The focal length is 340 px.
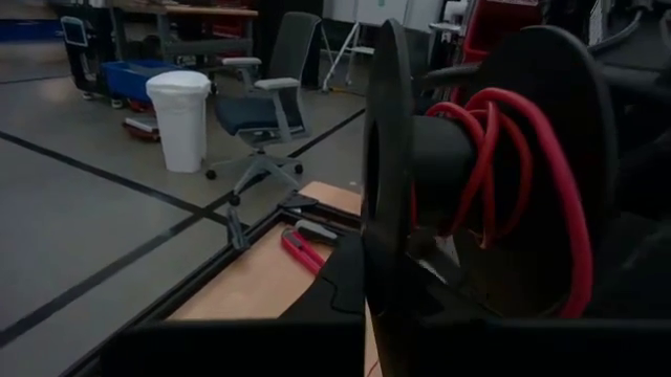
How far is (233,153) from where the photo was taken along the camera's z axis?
265.0 cm

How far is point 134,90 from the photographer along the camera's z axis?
2591 millimetres

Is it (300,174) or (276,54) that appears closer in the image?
(276,54)

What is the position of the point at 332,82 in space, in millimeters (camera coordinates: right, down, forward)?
(-70, -1577, 4891)

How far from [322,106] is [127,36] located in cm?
209.4

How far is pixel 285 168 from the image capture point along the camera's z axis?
2.447 metres

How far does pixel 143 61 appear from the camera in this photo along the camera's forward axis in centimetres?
285.5

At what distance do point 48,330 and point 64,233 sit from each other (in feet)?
2.105

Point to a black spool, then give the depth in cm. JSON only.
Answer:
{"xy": [473, 167], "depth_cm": 9.7}

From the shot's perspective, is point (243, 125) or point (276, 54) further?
point (276, 54)

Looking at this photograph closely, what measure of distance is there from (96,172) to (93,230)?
0.694 metres

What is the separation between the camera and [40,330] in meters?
1.234

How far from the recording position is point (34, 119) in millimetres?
2881

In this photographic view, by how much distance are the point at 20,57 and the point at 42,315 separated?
13.986 ft

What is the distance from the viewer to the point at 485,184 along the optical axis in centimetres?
9.5

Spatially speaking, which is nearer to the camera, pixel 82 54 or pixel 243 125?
pixel 243 125

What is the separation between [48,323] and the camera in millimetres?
1262

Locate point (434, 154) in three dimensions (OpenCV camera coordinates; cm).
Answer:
(2.7, -1.0, 9.6)
